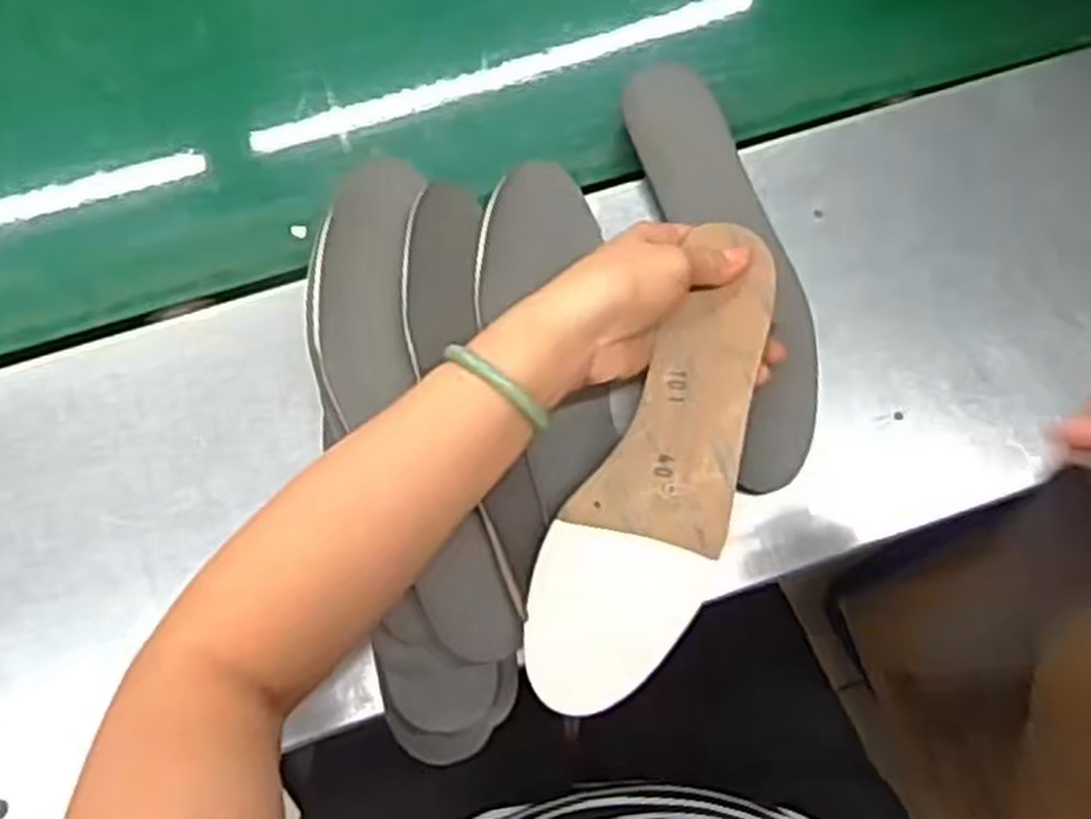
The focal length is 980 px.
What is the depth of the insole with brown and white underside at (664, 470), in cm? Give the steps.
Edges: (769, 250), (550, 708)
Real size ≈ 25.6 cm
Size in pixels = sqrt((769 - 550)^2 + (708 - 250)^2) = 508 px
Distance from the camera = focal length * real size / size in pixels = 980 * 25.6 / 508 = 49.4 cm
